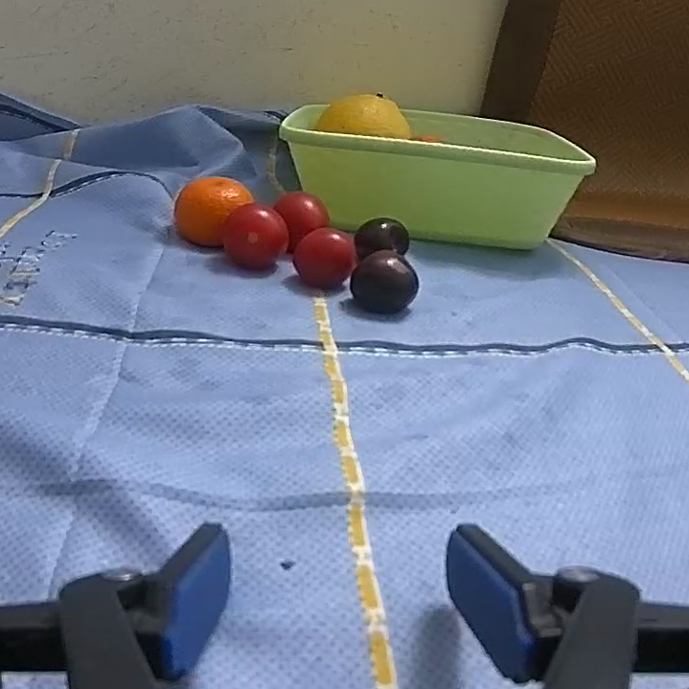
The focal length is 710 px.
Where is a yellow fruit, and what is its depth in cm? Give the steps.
Location: (360, 113)
Edges: (325, 109), (405, 117)
Apparent size = √((405 - 325)² + (117 - 109)²) = 80 px
Real size ≈ 5.2 cm
Distance from the camera = focal length × real size / apparent size = 710 × 5.2 / 80 = 46.1 cm
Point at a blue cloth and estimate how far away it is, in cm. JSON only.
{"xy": [94, 389], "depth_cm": 21.7}
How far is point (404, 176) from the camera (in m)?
0.350
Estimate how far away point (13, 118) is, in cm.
42.8
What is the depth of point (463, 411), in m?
0.236
